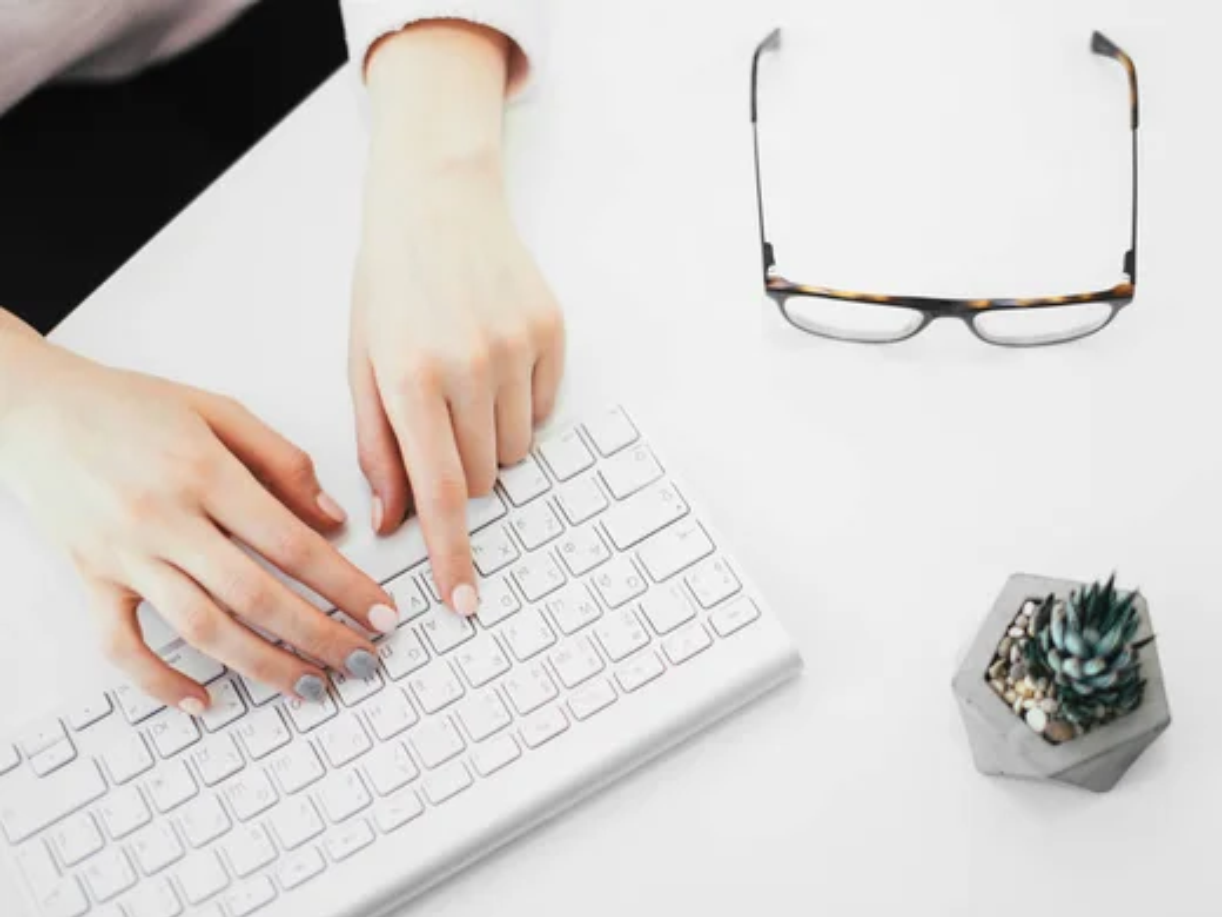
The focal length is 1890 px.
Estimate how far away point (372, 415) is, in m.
0.724
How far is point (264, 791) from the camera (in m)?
0.679
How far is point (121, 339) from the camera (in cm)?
77.1
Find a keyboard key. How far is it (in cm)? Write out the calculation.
Position in the image: (645, 516)
Opposite edges: (607, 534), (680, 497)
Size in the image = √((680 − 607)² + (534 − 497)²) = 82 px
Actual size ≈ 3.0 cm
Distance = focal length × actual size / size in the image = 1890 × 3.0 / 82 = 69.1 cm
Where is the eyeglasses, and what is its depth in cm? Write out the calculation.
Position in the image: (915, 309)
Opposite edges: (764, 280), (1131, 266)
Size in the image = √((1131 − 764)² + (280 − 266)²) = 367 px
Actual size ≈ 14.4 cm
Distance = focal length × actual size / size in the image = 1890 × 14.4 / 367 = 74.2 cm
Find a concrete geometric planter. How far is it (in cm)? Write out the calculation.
Position in the image: (1032, 748)
Opposite edges: (964, 659), (1138, 755)
Size in the image = √((1138 − 964)² + (755 − 659)²) = 199 px
Actual size ≈ 6.8 cm
Distance = focal length × actual size / size in the image = 1890 × 6.8 / 199 = 64.6 cm
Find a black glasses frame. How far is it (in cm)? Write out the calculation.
Position in the image: (952, 306)
Opposite edges: (760, 250), (1136, 241)
Size in the image = √((1136 − 760)² + (250 − 241)²) = 376 px
Actual size ≈ 14.4 cm
Distance = focal length × actual size / size in the image = 1890 × 14.4 / 376 = 72.4 cm
